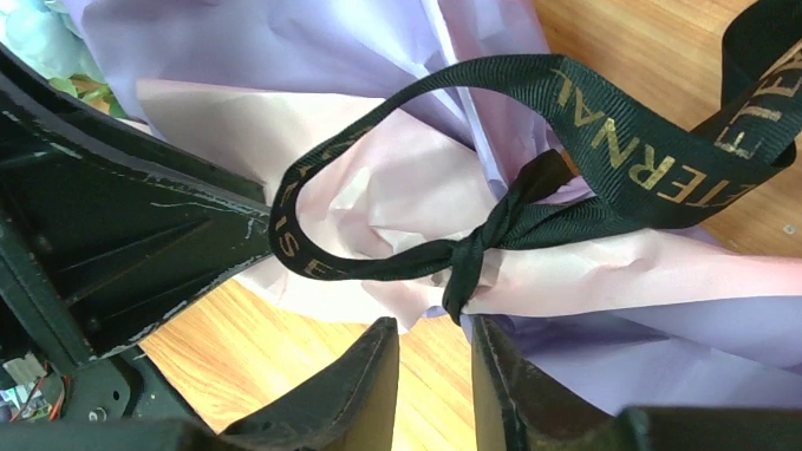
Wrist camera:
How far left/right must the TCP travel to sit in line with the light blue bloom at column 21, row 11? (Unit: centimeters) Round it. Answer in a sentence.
Measured sideways from the fingers, the position of the light blue bloom at column 21, row 11 is 16cm to the left.
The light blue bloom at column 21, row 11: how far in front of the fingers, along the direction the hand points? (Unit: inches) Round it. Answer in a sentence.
Counting only the direction the gripper points, the light blue bloom at column 21, row 11 is ahead of the jaw tips by 5in.
